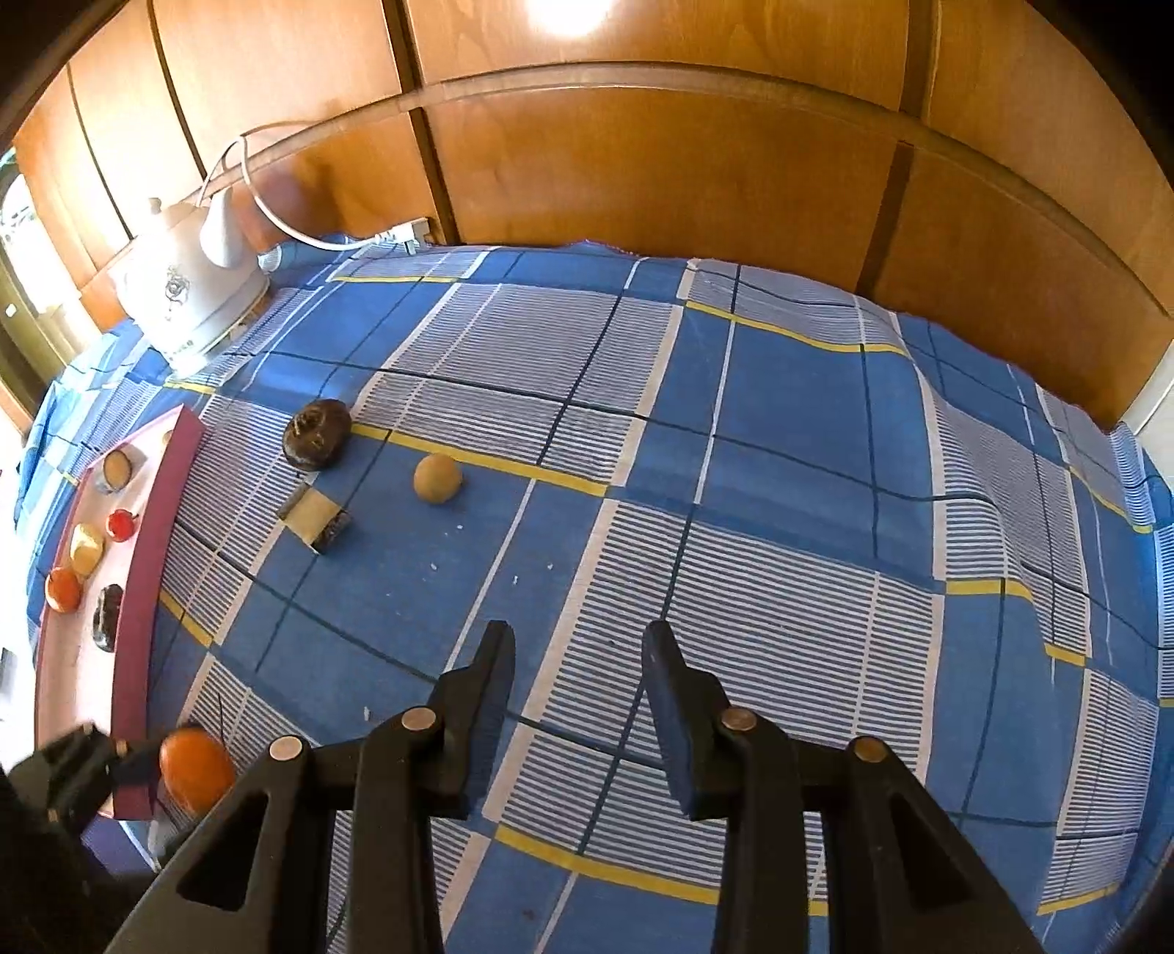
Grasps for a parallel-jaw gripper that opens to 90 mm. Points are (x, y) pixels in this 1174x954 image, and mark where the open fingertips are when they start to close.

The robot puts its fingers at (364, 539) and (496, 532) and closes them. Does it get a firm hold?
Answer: No

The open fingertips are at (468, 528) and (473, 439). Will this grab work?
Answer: No

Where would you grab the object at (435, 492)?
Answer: [[401, 509], [478, 461]]

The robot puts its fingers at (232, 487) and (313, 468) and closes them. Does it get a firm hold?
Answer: No

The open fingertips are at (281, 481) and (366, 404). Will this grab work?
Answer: Yes

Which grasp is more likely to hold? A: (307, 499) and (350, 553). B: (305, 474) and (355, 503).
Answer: A

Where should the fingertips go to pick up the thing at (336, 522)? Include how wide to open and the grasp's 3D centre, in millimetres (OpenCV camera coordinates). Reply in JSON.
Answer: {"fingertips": [[280, 572], [370, 479]], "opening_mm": 69, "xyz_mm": [-130, 7, 206]}

